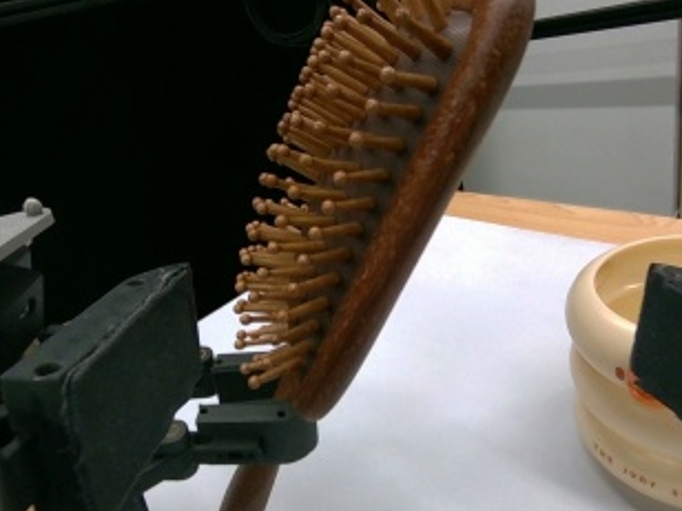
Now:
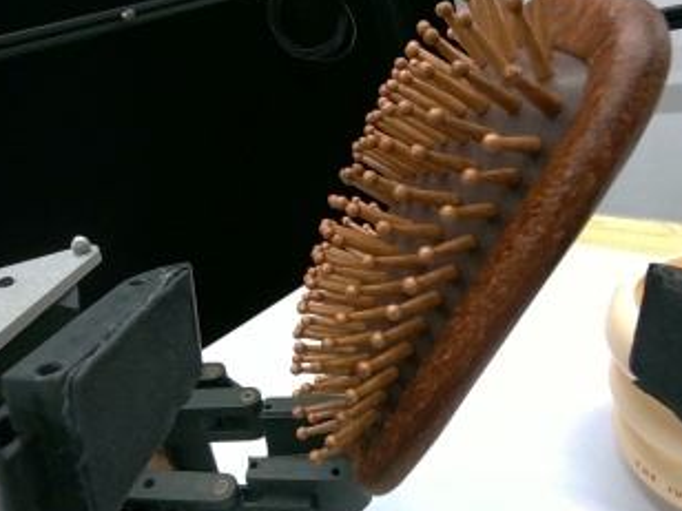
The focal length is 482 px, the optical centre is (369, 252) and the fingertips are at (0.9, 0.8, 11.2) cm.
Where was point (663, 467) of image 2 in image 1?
[619, 450]
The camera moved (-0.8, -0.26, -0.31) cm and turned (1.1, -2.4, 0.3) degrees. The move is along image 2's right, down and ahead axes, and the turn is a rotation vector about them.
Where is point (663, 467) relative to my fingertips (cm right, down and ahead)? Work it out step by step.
In image 1: (619, 450)
Lens distortion: small
With the camera's turn undone = (619, 450) rotated by (-1.1, 2.4, -0.3) degrees = (649, 464)
Disparity in x = 649 - 663 = -14 px
Pixels from centre = 649 - 369 = 280 px
Depth = (focal length · move right - pixels from centre · move ahead) / disparity = (482 · (-0.8) - 280 · (-0.31)) / (-14) = (-385.6 - (-86.8)) / (-14) = -298.8 / (-14) = 21.3 cm
Right of the camera ≈ 13.1 cm
Down from the camera ≈ 9.7 cm
Offset = (right, down, depth) - fingertips = (13.1, 9.7, 21.3) - (0.9, 0.8, 11.2) = (12.2, 8.9, 10.1) cm
Between the fingers? no
